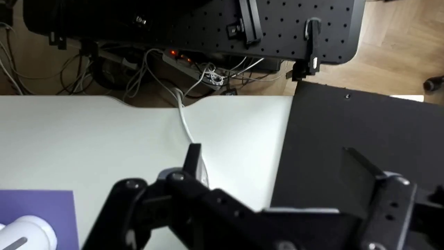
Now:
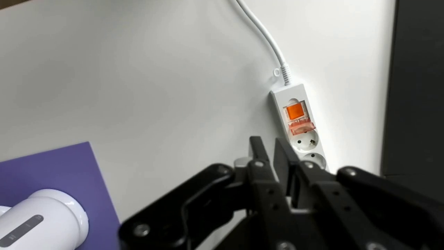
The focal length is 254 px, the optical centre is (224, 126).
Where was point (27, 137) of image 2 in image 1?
[28, 177]
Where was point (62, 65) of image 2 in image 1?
[67, 137]
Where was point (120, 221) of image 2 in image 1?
[79, 248]
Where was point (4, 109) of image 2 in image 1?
[17, 155]
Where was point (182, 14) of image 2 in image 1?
[153, 126]
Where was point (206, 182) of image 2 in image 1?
on the gripper
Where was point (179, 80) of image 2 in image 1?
[142, 164]
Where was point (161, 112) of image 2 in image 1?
hidden
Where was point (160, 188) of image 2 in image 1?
hidden
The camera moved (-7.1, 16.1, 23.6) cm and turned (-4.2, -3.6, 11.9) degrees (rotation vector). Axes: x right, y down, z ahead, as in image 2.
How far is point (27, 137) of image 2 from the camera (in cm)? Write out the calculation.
In image 1: (28, 177)
Lens distortion: small
With the camera's turn undone = (28, 177) rotated by (4.2, 3.6, -11.9) degrees = (67, 191)
Disparity in y = 191 - 137 = 54 px
Pixels from centre = 191 - 126 = 65 px
Depth = (focal length × move down - pixels from centre × move ahead) / disparity = (254 × 16.1 - 65 × 23.6) / 54 = (4089.4 - 1534) / 54 = 2555.4 / 54 = 47.3 cm
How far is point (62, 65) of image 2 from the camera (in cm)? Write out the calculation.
In image 1: (67, 137)
Lens distortion: small
With the camera's turn undone = (67, 137) rotated by (4.2, 3.6, -11.9) degrees = (92, 148)
Disparity in y = 148 - 65 = 83 px
Pixels from centre = 148 - 126 = 22 px
Depth = (focal length × move down - pixels from centre × move ahead) / disparity = (254 × 16.1 - 22 × 23.6) / 83 = (4089.4 - 519.2) / 83 = 3570.2 / 83 = 43.0 cm
